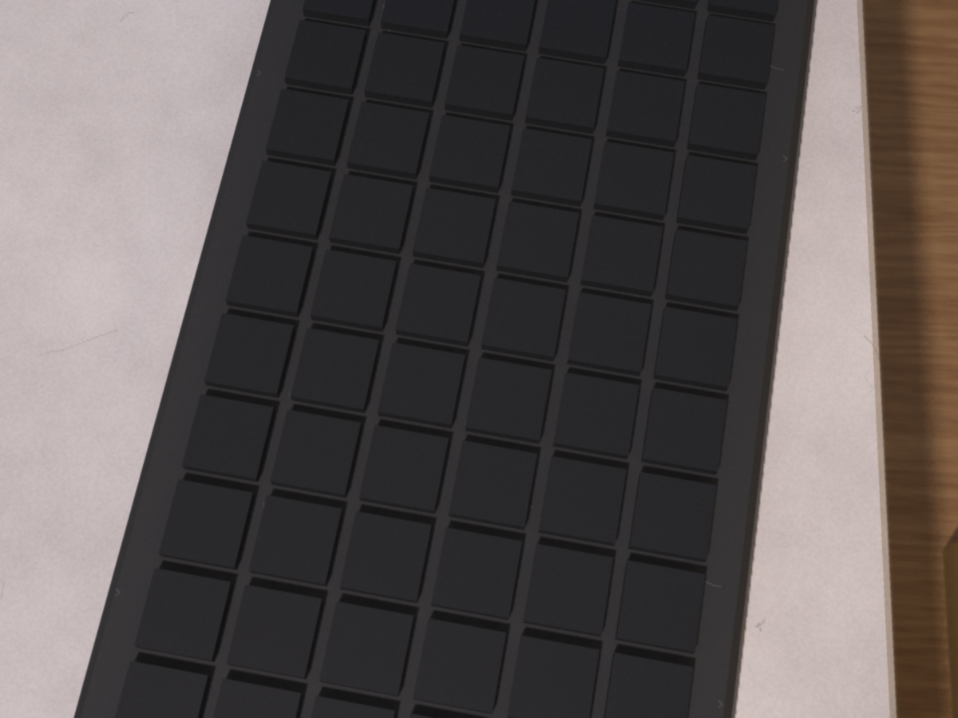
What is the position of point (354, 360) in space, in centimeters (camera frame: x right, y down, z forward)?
(-2.7, 0.0, 29.2)

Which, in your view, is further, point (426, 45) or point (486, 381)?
point (426, 45)

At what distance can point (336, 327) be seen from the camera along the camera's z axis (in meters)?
0.297

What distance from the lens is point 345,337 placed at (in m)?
0.294

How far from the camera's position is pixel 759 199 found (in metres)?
0.308

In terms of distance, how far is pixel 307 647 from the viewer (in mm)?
271

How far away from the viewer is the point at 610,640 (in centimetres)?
27.5

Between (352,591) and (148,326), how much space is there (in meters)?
0.082

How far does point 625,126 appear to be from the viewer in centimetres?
31.1

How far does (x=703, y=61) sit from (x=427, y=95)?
6.5cm

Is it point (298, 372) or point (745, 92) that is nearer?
point (298, 372)

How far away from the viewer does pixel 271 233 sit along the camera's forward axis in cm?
30.5

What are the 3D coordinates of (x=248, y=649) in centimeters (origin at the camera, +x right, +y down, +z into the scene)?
(-4.6, 5.8, 27.1)

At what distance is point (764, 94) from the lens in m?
0.314

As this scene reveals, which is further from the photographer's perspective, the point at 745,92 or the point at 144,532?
the point at 745,92

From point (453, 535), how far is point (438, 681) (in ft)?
0.097

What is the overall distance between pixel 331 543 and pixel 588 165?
0.105 meters

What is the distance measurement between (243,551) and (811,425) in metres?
0.129

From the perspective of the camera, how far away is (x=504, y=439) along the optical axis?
28.9 centimetres

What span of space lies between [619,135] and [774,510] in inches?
3.64

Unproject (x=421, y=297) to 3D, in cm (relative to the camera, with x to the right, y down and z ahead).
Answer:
(-1.3, -1.4, 29.7)
